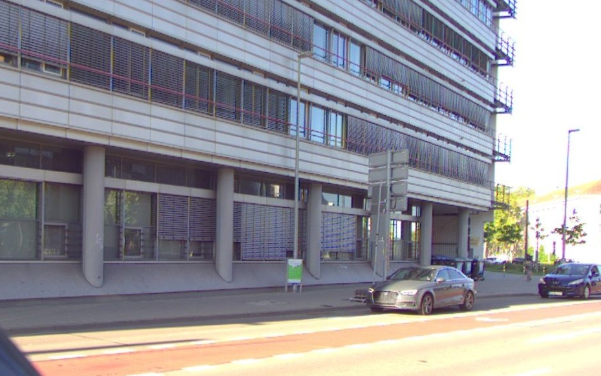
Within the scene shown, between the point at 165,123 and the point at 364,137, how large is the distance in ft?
42.2

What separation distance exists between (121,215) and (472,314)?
34.5 feet

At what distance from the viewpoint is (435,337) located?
43.1ft

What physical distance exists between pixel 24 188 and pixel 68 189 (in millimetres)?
1447

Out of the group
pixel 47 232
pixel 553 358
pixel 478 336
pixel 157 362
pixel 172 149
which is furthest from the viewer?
pixel 172 149

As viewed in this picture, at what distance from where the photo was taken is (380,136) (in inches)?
1242

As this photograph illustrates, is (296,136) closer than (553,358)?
No

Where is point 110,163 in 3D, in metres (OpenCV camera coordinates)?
(-5.78, -0.78, 19.13)

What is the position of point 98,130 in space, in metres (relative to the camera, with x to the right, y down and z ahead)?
(-5.49, -1.57, 17.11)

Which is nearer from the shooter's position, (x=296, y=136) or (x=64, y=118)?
(x=64, y=118)

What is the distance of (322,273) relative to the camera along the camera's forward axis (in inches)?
1088

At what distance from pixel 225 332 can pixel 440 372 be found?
499 centimetres

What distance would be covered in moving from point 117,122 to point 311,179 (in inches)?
453

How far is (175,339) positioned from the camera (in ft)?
38.0

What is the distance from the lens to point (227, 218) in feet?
74.0

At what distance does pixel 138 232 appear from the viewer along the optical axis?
20962mm

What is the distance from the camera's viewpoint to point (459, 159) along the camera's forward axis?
40061 millimetres

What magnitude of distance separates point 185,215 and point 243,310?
18.3ft

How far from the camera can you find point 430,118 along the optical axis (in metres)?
36.2

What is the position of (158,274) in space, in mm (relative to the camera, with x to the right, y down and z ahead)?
(-4449, 2607, 19848)

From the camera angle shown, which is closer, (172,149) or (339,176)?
(172,149)

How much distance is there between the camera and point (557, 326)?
1607 cm

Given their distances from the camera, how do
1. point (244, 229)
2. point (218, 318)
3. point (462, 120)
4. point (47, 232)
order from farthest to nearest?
point (462, 120)
point (244, 229)
point (47, 232)
point (218, 318)
